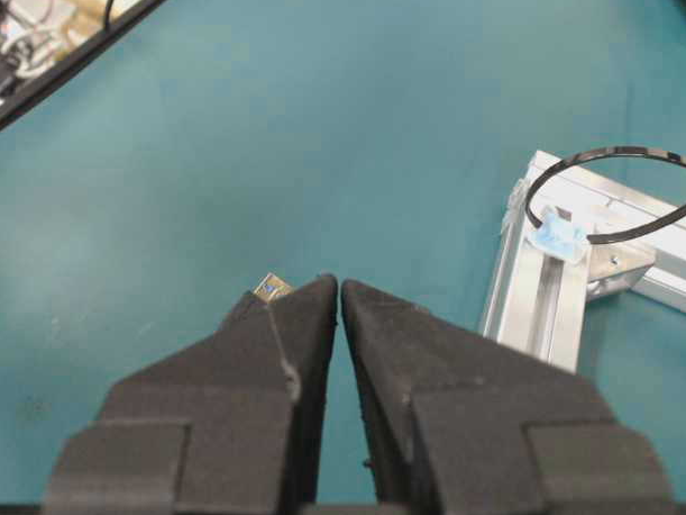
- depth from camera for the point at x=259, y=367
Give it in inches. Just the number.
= 3.4
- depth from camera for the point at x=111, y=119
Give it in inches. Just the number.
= 12.1
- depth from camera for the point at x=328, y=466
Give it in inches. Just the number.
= 9.2
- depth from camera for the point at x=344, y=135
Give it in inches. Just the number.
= 13.3
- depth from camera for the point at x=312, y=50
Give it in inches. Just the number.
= 14.7
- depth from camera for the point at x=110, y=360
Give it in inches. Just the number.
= 9.4
